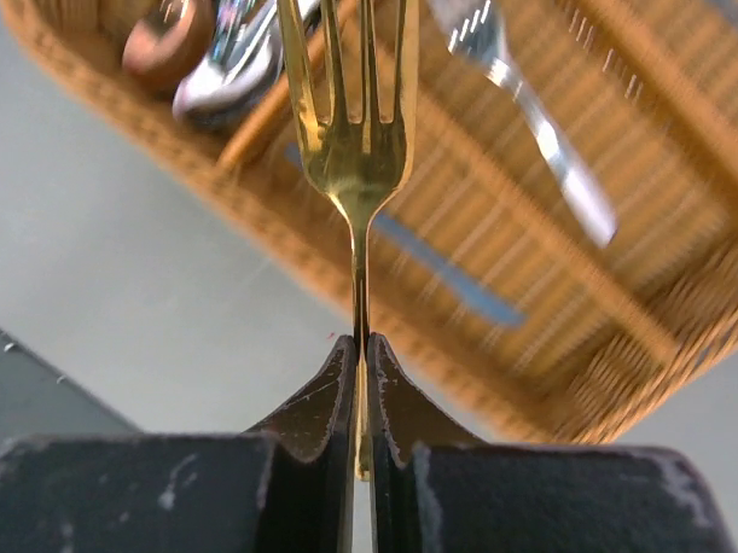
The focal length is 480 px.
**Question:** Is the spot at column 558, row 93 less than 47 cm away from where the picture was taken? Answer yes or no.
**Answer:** Yes.

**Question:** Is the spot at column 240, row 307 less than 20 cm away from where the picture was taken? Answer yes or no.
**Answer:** No.

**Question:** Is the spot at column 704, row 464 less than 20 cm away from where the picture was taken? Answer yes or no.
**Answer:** No.

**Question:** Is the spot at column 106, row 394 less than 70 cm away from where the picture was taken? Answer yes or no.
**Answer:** Yes.

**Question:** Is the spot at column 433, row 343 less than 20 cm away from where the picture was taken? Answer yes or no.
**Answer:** No.

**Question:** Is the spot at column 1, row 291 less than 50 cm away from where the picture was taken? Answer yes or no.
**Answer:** Yes.

